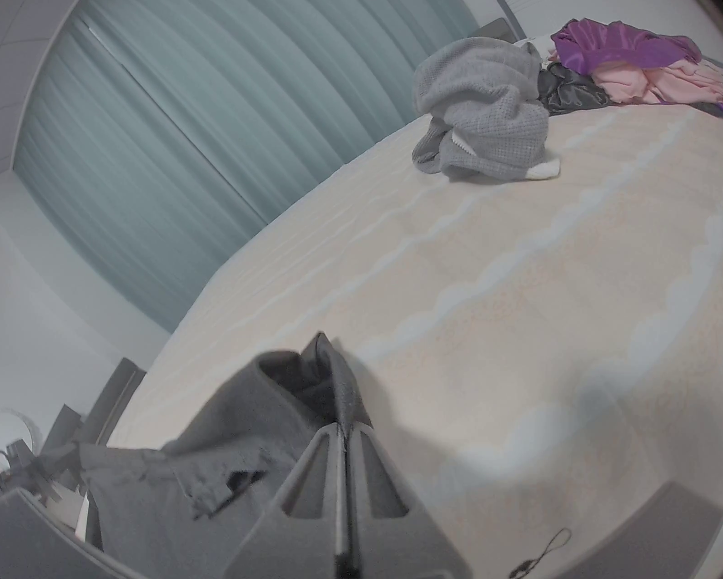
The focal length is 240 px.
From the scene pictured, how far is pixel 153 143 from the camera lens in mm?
978

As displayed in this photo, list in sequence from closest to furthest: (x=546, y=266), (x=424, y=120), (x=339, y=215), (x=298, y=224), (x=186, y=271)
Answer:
(x=546, y=266) → (x=339, y=215) → (x=298, y=224) → (x=424, y=120) → (x=186, y=271)

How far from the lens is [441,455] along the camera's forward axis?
7.4 centimetres

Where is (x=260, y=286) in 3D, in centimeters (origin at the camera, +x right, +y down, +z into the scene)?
(-16.1, -0.6, 35.7)

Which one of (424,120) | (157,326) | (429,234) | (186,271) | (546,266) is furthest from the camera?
(157,326)

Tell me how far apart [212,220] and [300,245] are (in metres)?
1.326

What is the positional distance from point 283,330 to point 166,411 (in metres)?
0.261

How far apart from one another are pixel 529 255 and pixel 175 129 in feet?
5.591

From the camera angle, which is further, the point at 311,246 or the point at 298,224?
the point at 298,224

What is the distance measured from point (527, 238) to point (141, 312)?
8.943 feet

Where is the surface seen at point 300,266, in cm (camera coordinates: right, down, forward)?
(-8.2, -3.2, 31.0)

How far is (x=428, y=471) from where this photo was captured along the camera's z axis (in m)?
0.072

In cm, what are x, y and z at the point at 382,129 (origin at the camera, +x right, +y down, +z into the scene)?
(12.7, -85.7, 114.3)

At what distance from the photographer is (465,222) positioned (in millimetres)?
165

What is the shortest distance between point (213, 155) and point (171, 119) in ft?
1.186

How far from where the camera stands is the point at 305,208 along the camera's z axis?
67.0cm

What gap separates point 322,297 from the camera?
211mm

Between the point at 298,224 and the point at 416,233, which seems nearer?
the point at 416,233

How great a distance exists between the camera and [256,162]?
1168mm

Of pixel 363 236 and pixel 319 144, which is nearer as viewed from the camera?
pixel 363 236

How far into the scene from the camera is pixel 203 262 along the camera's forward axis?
1.488m

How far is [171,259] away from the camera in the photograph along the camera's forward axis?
4.722 ft

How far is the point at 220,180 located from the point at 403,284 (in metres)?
1.497
